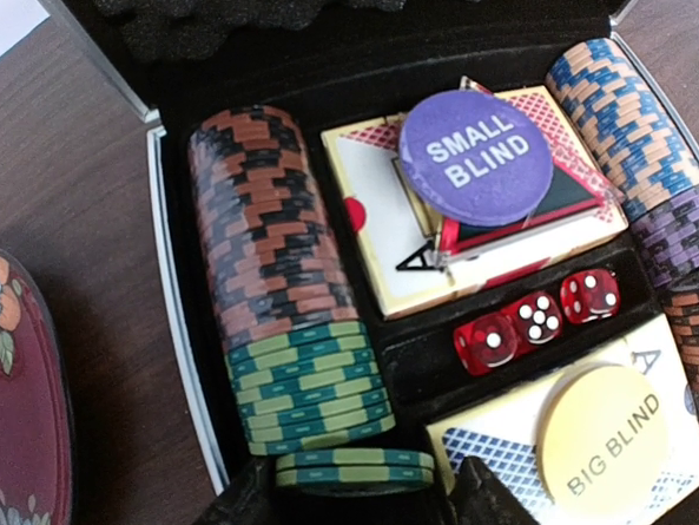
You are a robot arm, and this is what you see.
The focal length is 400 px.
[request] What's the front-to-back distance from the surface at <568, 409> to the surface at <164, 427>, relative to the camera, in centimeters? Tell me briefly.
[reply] Roughly 3.0 centimetres farther from the camera.
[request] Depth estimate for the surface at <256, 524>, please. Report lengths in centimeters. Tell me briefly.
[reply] Depth: 7.2 centimetres.
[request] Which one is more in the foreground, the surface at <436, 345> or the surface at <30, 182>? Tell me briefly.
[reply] Should be the surface at <436, 345>.
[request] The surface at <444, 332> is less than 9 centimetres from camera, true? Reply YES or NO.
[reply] NO
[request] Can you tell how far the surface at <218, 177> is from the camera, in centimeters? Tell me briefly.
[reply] It's roughly 10.4 centimetres from the lens.
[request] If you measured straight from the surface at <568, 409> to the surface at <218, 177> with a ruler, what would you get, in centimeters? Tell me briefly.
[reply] Somewhere around 11.6 centimetres.
